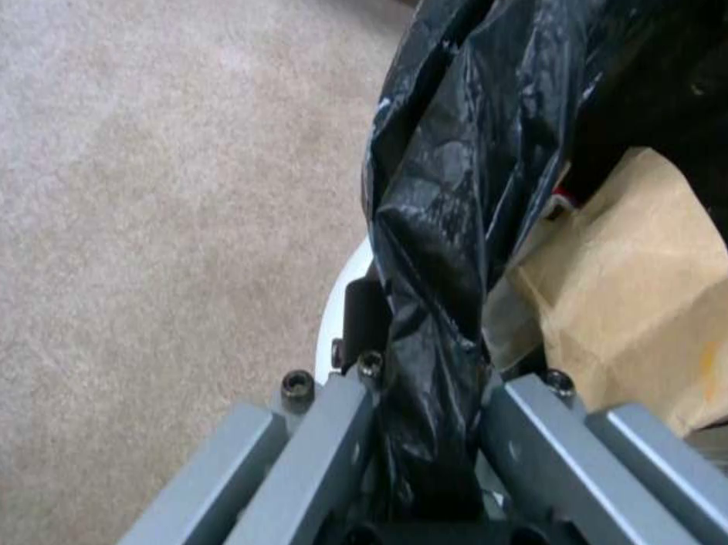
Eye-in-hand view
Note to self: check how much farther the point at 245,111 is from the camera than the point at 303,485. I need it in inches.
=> 23.3in
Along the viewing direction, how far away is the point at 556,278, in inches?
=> 5.5in
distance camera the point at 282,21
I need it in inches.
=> 31.8in
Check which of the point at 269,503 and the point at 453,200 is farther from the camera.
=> the point at 453,200
